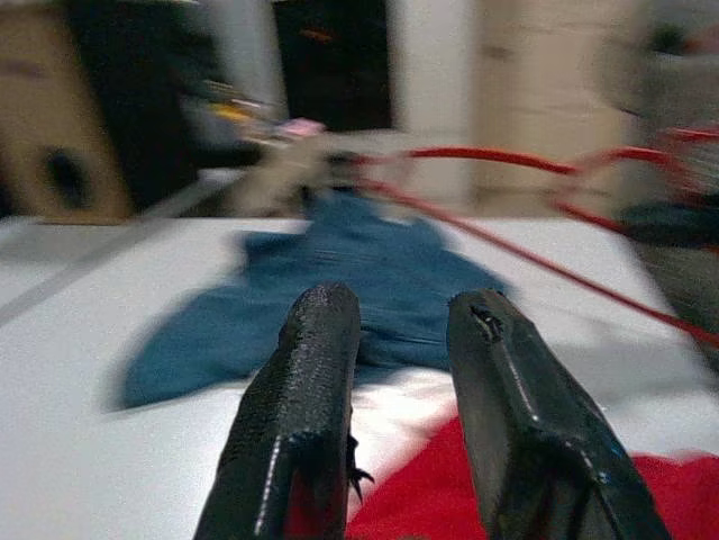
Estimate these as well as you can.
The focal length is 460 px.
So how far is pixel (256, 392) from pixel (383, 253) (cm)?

40.1 cm

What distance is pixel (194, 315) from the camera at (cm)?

45.0 cm

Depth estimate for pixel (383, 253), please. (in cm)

46.3 cm

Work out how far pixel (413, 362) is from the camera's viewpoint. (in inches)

13.8 in

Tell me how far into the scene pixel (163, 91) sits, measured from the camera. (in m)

0.830 m

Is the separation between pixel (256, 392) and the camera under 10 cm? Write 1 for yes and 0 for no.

1

